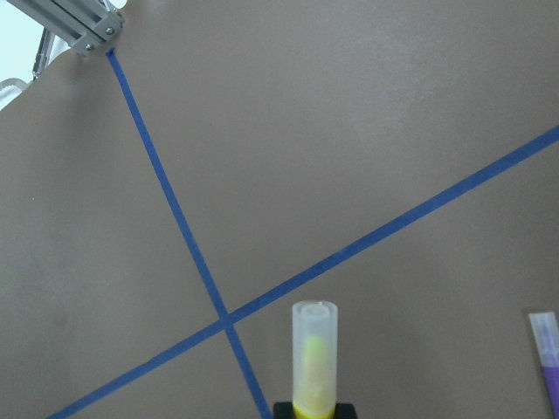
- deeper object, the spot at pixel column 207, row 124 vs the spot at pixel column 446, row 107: the spot at pixel column 207, row 124
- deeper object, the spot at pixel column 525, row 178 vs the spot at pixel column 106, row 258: the spot at pixel column 106, row 258
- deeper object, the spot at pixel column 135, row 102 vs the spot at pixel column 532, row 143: the spot at pixel column 135, row 102
